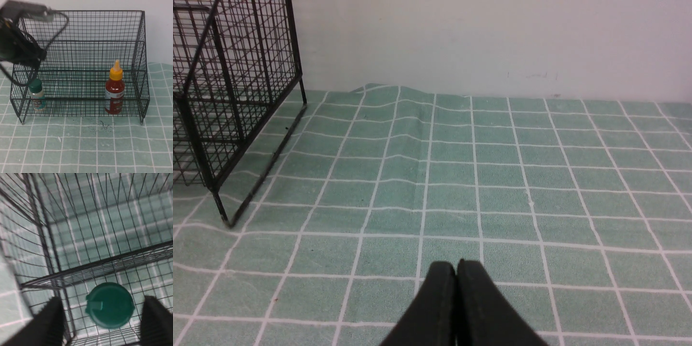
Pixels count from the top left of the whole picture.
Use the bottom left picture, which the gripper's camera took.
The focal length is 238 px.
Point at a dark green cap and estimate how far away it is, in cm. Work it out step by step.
Location: (109, 305)
Opposite edges: (94, 287), (125, 324)
Apparent size = sqrt((125 - 94)^2 + (324 - 287)^2) = 48 px
Real size ≈ 3.8 cm
Depth = focal length * real size / apparent size = 238 * 3.8 / 48 = 18.8 cm
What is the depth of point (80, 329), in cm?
32.0
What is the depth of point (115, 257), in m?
0.178
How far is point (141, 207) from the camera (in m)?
0.338
